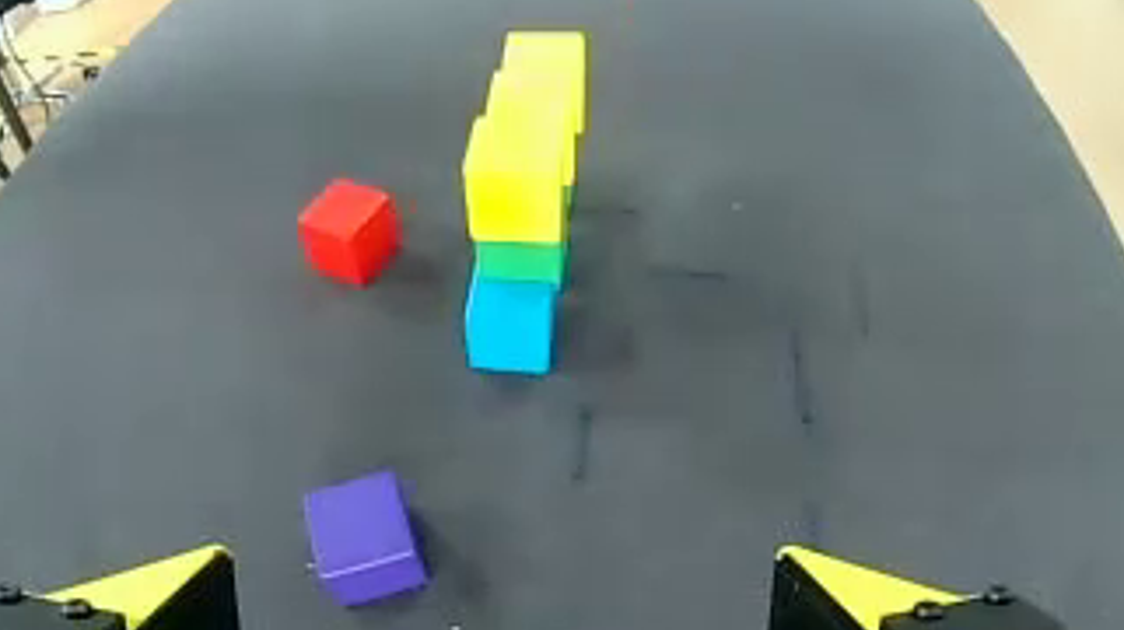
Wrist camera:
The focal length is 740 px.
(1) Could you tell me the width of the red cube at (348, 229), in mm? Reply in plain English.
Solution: A grasp on the red cube at (348, 229) requires a jaw opening of about 41 millimetres.
